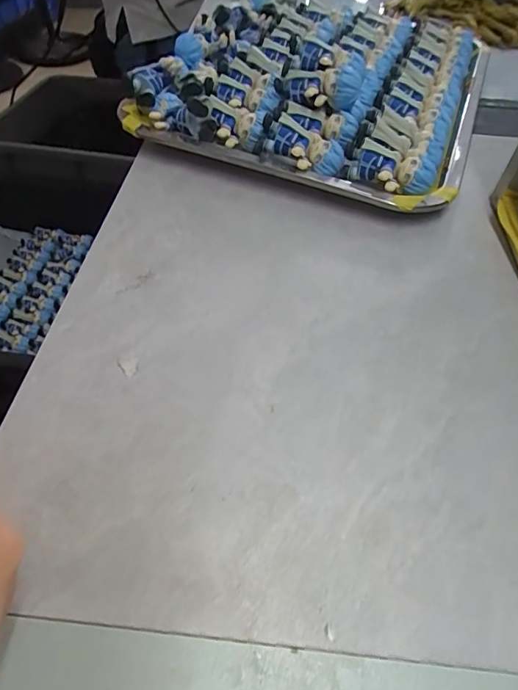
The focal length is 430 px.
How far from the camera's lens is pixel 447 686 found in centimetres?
14.6

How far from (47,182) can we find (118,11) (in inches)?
16.87

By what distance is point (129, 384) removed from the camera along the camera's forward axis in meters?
0.208

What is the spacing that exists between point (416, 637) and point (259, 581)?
0.057 metres

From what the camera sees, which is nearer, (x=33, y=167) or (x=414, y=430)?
(x=414, y=430)

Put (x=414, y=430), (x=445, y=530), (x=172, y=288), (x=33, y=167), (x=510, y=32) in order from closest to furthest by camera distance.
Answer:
(x=445, y=530)
(x=414, y=430)
(x=172, y=288)
(x=510, y=32)
(x=33, y=167)

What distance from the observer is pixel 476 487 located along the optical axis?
18.5 centimetres

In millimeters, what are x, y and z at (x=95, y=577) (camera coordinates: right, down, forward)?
(-59, 84, 159)

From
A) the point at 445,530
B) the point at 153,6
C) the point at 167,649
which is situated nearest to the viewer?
the point at 167,649

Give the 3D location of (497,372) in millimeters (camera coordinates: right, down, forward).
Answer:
(121, 14, 222)

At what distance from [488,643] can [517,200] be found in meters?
0.263

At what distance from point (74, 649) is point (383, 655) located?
0.103 m

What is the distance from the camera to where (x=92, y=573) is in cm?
15.9

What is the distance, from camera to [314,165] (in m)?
0.299

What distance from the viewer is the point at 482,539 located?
0.568 ft

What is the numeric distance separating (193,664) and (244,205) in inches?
10.04

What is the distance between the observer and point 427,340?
0.231 metres

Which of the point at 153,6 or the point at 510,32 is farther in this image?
the point at 153,6

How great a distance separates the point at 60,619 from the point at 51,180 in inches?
30.24

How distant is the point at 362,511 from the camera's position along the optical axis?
0.177 m

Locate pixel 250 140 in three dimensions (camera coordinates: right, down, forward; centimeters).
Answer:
(-0.6, -14.9, 31.3)

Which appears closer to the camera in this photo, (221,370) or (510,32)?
(221,370)

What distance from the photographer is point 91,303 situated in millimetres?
237
